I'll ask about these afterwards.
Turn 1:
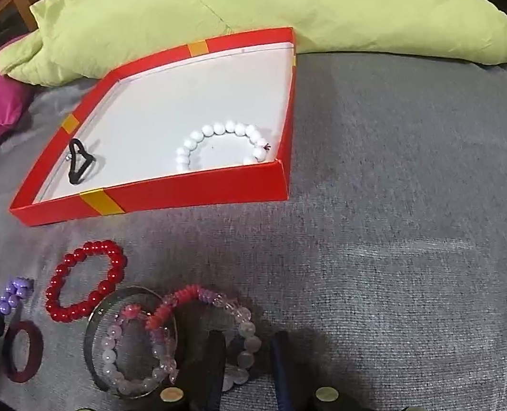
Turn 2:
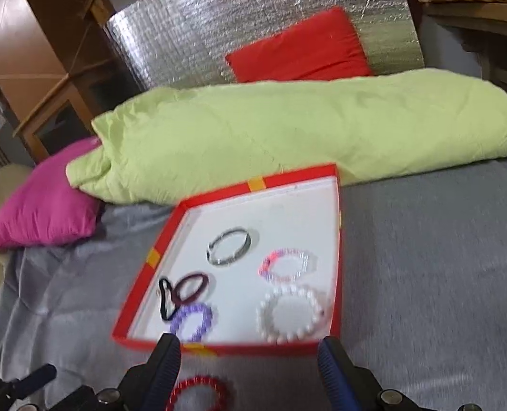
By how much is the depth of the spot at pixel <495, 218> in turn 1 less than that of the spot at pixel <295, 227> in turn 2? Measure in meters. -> 0.222 m
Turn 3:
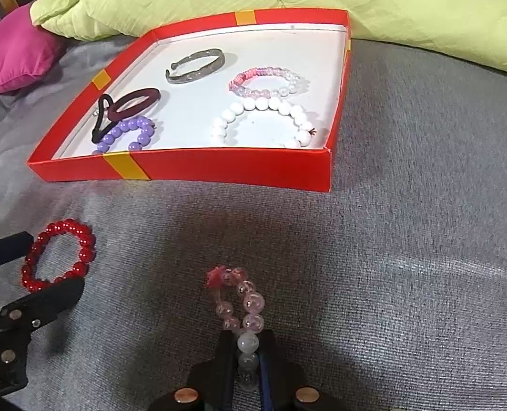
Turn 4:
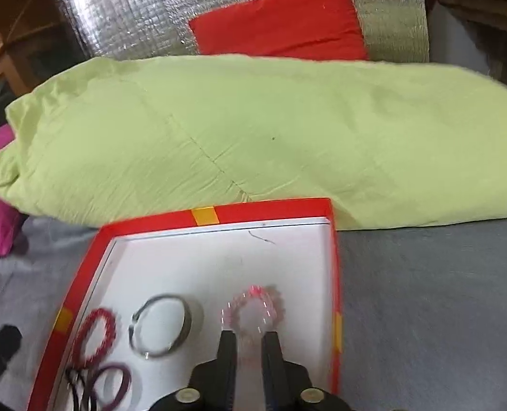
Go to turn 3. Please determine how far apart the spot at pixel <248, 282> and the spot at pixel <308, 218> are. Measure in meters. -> 0.046 m
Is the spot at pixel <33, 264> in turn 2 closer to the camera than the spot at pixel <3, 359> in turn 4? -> no
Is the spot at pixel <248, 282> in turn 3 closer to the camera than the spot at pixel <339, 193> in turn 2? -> yes
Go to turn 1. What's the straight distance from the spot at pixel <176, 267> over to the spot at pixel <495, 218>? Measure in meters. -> 0.199 m
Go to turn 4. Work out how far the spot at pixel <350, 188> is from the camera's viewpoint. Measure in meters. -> 0.244 m
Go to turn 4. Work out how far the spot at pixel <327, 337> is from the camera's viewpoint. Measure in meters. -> 0.188 m
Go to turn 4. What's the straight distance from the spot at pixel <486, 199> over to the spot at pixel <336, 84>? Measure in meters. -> 0.177 m
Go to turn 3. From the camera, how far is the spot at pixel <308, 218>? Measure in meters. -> 0.149 m
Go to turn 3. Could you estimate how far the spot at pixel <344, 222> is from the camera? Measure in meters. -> 0.144 m
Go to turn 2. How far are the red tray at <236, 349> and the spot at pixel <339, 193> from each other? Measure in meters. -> 0.233 m
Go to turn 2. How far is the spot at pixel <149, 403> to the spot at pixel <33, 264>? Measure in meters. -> 0.749 m
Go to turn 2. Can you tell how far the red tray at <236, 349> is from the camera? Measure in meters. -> 0.234 m
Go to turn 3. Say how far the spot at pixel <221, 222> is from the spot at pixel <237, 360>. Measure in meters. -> 0.077 m
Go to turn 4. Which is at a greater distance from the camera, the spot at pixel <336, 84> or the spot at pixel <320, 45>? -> the spot at pixel <320, 45>
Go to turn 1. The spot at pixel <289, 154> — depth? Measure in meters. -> 0.184 m
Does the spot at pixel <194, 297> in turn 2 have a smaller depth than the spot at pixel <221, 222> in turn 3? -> no
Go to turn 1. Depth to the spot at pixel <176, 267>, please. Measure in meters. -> 0.158 m
